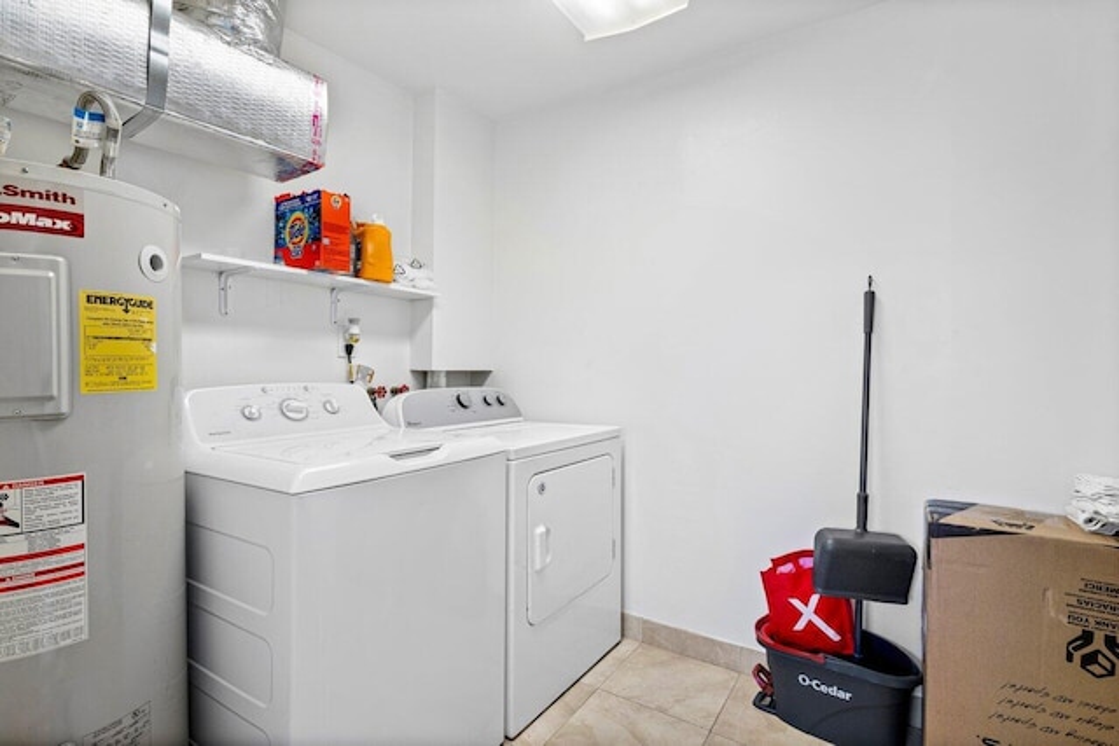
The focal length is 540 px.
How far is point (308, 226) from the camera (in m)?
1.98
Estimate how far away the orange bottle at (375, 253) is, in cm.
215.8
